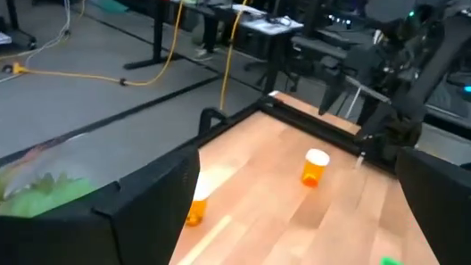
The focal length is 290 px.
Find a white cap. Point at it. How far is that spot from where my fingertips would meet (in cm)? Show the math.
Where the fingertips would meet: at (290, 157), depth ≈ 11.0 cm
White cap: at (318, 157), depth ≈ 58.3 cm
Forward = object depth − fingertip depth = 58.3 − 11.0 = 47.3 cm
Right of the fingertips ≈ 9.9 cm
Down from the fingertips ≈ 8.3 cm
Distance = √(forward² + right² + down²) = √(47.3² + 9.9² + 8.3²) = 49.0 cm
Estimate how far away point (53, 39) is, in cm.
310.2
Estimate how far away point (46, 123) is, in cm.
191.7
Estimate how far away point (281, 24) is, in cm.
235.4
